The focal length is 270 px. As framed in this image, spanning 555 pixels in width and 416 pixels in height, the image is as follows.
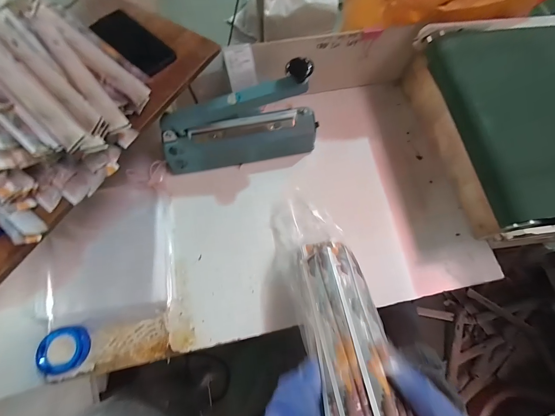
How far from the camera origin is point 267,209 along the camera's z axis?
21.29 inches

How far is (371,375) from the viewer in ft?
1.005

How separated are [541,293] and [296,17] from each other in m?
1.544

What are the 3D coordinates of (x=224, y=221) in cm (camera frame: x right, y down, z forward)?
(-10.6, 2.8, 53.7)

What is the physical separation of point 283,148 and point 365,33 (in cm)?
28.4

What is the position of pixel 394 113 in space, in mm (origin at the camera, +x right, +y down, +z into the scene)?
(283, -227, 642)

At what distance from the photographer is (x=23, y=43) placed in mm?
406

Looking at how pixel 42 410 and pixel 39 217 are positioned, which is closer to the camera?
pixel 39 217

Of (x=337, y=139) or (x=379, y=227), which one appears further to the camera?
(x=337, y=139)

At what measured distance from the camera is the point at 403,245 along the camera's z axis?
51.7cm

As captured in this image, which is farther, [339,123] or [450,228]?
[339,123]

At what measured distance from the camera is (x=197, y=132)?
50.7 cm

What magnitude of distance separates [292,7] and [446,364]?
1.656m

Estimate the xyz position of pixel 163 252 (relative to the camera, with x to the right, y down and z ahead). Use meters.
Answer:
(-0.210, 0.081, 0.490)

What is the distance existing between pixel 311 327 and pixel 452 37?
24.49 inches

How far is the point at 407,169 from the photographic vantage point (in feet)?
1.953

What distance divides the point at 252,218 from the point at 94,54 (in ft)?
1.259

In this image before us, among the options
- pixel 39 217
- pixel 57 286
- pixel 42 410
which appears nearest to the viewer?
pixel 39 217

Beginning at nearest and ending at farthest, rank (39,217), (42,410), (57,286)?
1. (39,217)
2. (57,286)
3. (42,410)

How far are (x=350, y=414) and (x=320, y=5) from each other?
1585mm

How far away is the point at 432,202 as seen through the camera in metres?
0.560

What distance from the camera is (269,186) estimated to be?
55.4 centimetres

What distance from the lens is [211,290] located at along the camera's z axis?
48.9 cm
